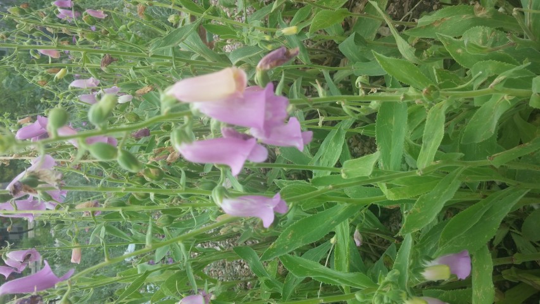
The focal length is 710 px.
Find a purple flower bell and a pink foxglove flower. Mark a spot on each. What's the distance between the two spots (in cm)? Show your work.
Purple flower bell: pixel (255, 207), depth ≈ 41.9 cm
Pink foxglove flower: pixel (224, 150), depth ≈ 38.0 cm
Difference in the image plane ≈ 3.7 cm
Depth difference = 41.9 − 38.0 = 3.9 cm
Straight-line distance = √(difference in the image plane² + depth difference²) = √(3.7² + 3.9²) = 5.4 cm
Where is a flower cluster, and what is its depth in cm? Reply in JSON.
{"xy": [238, 113], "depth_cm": 36.5}
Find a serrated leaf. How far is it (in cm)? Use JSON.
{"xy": [309, 230], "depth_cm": 52.1}
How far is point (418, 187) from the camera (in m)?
0.504
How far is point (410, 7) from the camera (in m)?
0.727
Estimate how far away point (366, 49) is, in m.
0.659
